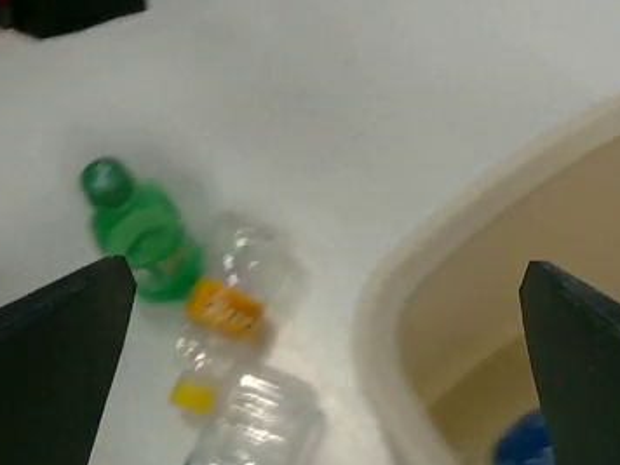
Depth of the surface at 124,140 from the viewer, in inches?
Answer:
Somewhere near 25.0 in.
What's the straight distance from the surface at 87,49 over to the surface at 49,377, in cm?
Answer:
That's roughly 63.8 cm.
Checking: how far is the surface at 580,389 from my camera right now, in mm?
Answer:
I'd say 110 mm.
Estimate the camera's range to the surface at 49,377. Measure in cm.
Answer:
I'd estimate 11.6 cm.
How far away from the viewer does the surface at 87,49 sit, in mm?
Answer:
The camera is 690 mm from the surface at 87,49.
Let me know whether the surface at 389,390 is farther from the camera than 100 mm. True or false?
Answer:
True
